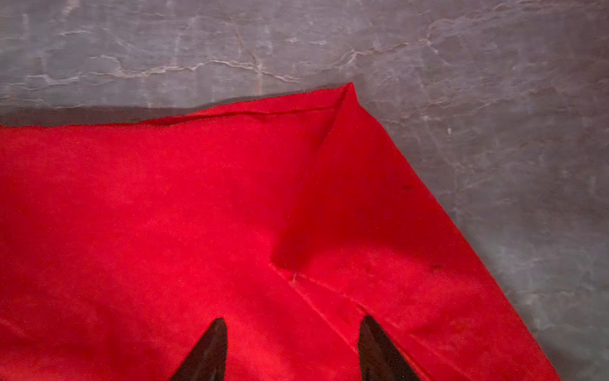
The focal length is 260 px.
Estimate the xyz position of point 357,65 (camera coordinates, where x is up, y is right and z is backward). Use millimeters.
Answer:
(85, 38, -189)

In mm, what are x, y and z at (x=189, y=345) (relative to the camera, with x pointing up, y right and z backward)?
(-86, -69, -151)

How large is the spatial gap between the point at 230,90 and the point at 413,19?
14.2 centimetres

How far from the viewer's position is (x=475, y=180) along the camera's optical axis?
0.586 feet

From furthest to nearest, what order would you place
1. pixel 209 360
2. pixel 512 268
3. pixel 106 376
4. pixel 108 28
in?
pixel 108 28, pixel 512 268, pixel 106 376, pixel 209 360

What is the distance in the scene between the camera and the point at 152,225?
0.16 m

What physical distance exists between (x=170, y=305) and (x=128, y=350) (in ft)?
0.10

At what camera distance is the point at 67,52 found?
0.628 ft

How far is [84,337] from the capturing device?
0.468 ft

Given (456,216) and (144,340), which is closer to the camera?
(144,340)

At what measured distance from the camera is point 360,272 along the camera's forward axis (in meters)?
0.16

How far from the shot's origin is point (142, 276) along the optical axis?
6.10 inches

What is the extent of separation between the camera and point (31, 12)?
196 millimetres

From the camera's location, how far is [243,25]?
19.3 centimetres

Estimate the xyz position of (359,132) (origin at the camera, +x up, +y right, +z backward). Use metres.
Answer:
(0.036, 0.036, -0.174)

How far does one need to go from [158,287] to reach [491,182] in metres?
0.22

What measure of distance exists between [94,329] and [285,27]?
22.5cm

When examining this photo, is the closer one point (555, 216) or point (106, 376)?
point (106, 376)

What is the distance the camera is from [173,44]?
0.629ft

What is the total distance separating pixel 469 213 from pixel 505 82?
91 millimetres

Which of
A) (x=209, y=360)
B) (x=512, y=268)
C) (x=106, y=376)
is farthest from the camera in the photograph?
(x=512, y=268)

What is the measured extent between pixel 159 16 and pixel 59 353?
0.22 m
